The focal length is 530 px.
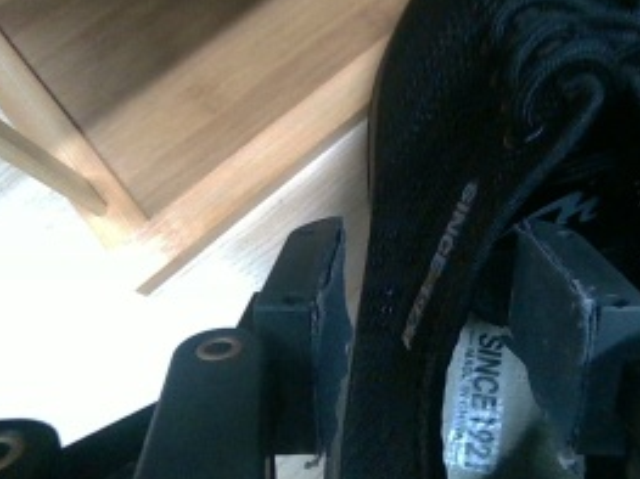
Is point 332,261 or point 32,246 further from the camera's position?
point 32,246

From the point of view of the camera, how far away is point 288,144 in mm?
221

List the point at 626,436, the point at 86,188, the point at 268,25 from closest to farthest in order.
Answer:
1. the point at 626,436
2. the point at 86,188
3. the point at 268,25

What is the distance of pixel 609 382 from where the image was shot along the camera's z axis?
0.072 metres

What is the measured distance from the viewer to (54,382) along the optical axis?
215mm

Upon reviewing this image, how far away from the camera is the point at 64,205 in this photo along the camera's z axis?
23.9 cm

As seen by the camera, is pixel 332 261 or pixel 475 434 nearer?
pixel 332 261

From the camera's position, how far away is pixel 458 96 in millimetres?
130

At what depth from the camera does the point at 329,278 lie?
0.091 meters

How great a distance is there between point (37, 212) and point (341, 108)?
13.8cm

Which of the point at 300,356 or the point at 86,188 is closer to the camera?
the point at 300,356

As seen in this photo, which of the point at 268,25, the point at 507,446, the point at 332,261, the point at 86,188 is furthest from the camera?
the point at 268,25

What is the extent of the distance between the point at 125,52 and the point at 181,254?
10.5 cm

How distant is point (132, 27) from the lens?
0.844 feet

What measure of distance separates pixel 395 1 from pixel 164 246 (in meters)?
0.150

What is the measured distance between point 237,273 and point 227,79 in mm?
89

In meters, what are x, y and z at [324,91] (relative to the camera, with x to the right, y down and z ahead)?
(0.003, -0.064, 0.228)

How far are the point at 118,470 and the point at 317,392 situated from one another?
28 mm

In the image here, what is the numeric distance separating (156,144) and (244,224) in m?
0.053

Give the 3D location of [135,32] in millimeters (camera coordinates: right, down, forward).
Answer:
(-85, -96, 256)

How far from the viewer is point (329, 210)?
0.720 ft

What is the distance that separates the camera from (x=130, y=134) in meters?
0.239

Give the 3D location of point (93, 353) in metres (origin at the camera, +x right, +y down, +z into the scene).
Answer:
(-0.088, 0.045, 0.216)
